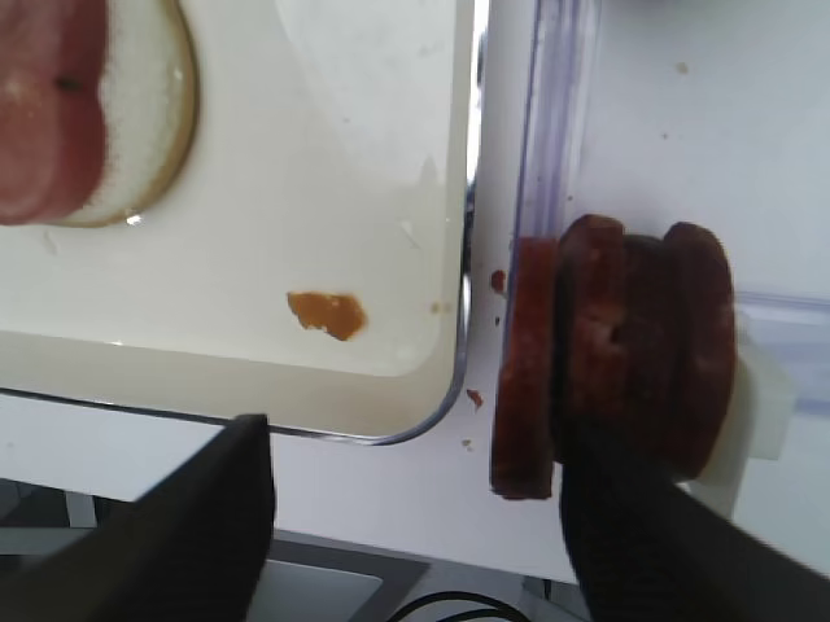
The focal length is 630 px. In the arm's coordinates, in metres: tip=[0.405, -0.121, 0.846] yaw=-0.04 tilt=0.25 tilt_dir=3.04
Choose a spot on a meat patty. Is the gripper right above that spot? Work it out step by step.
Meat patty: at (53, 42)
Spot straight below the gripper: (468, 339)
Gap right in the image ≈ -0.110 m
Gap up in the image ≈ 0.074 m
Image right, in the arm's axes = (cos(yaw), sin(yaw)) = (cos(-0.04), sin(-0.04)) = (0.999, -0.040)
Image up, in the arm's axes = (-sin(yaw), cos(yaw)) = (0.040, 0.999)
Move = gap right × image right + gap up × image up = -0.110 × (0.999, -0.040) + 0.074 × (0.040, 0.999) = (-0.107, 0.078) m
New position = tip + move = (0.405, -0.121) + (-0.107, 0.078) = (0.298, -0.043) m
Length of the move = √((-0.107)² + 0.078²) = 0.132 m
Lined up (within 0.02 m)? 0.132 ≥ 0.02, so no
